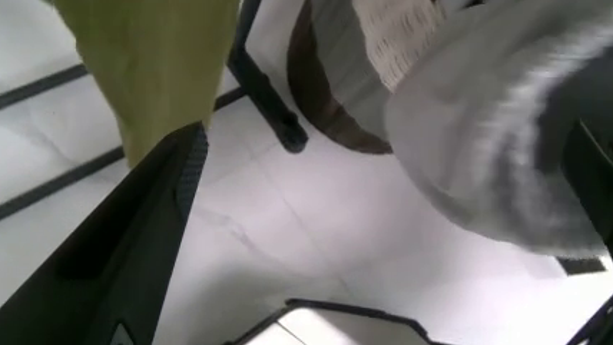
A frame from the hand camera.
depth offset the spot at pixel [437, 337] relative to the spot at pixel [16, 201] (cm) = 14
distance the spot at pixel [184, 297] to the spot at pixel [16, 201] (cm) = 25
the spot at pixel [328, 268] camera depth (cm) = 76
